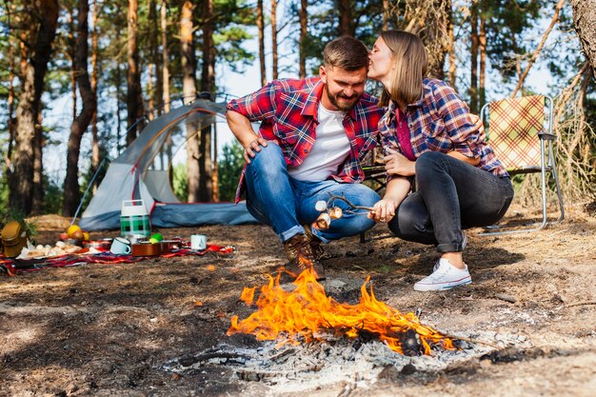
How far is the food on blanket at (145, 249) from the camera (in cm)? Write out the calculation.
Edges: (131, 249), (161, 249)
True span: about 25.9 cm
Span in the image = 161 - 131 = 30 px
Focal length: about 560 px
Distance = focal length * true span / span in the image = 560 * 25.9 / 30 = 483.5 cm
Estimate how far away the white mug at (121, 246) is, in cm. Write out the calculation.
Edges: (109, 248), (131, 248)
True span: about 19.5 cm
Span in the image = 131 - 109 = 22 px
Distance = focal length * true span / span in the image = 560 * 19.5 / 22 = 496.4 cm
